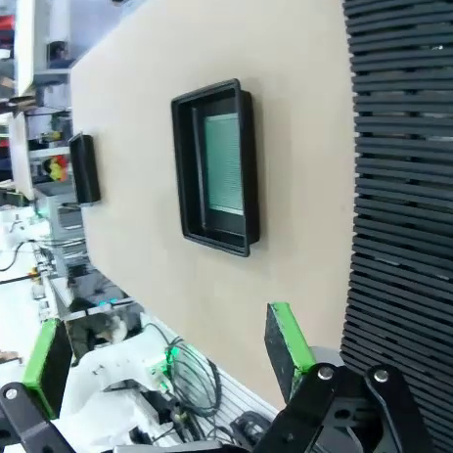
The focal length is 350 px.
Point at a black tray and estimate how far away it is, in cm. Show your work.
Pixel: (212, 117)
Endpoints: (210, 86), (222, 250)
Size in the image = sqrt((222 - 210)^2 + (250 - 86)^2) = 164 px
Actual size: about 19.3 cm
Distance from the camera = focal length * actual size / size in the image = 350 * 19.3 / 164 = 41.2 cm
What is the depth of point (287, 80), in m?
0.321
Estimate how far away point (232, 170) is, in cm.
41.8
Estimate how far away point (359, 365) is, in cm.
27.4
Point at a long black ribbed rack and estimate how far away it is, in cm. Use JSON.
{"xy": [421, 313], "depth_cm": 22.2}
